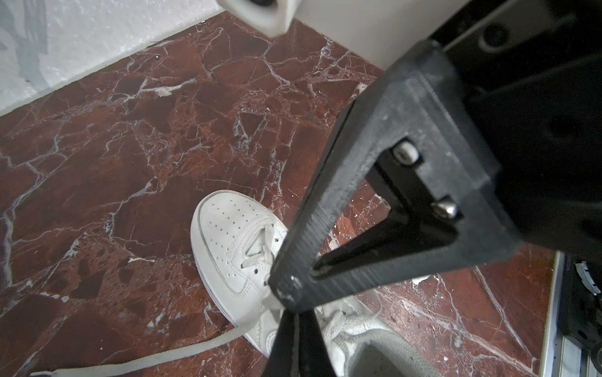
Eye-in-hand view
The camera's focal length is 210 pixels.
[request] How far are the shoe at (228, 235) and point (124, 176) from each other?
[reply] Estimated: 7.2 in.
[request] How far are point (531, 273) and point (257, 220) from each other?
[reply] Estimated: 14.8 in.
[request] How far are point (355, 318) and point (187, 109) from each other?
[reply] Estimated: 13.5 in.
[request] How far are point (413, 250) and point (145, 167) from each other?
[reply] Estimated: 12.8 in.
